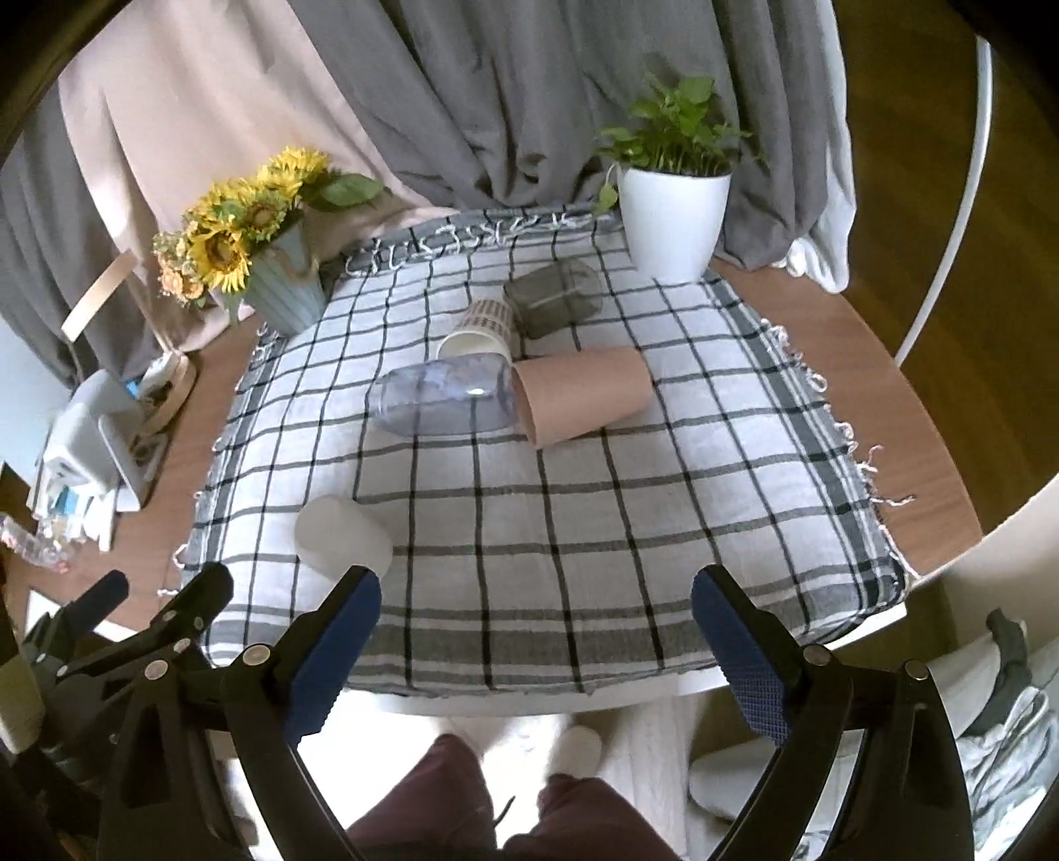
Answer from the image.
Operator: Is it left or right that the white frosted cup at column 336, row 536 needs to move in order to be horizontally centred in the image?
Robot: Right.
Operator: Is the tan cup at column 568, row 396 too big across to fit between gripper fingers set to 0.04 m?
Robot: Yes.
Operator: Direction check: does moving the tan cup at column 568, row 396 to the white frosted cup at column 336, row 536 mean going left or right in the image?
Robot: Left.
